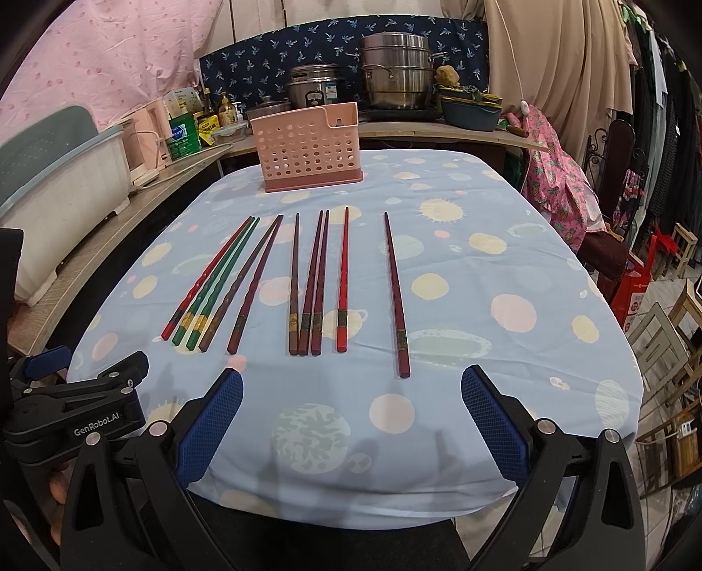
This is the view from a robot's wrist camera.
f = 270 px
how much behind the point at [185, 110] is the point at [255, 91]
Answer:
roughly 25.9 centimeters
The point at [561, 408] — depth?
Answer:
roughly 14.2 centimeters
Does the point at [195, 418] lie farther from the camera than the point at [411, 339]?
Answer:
no
Please estimate how far the point at [561, 408] lies from the point at [305, 448].
Answer:
roughly 18.4 centimeters
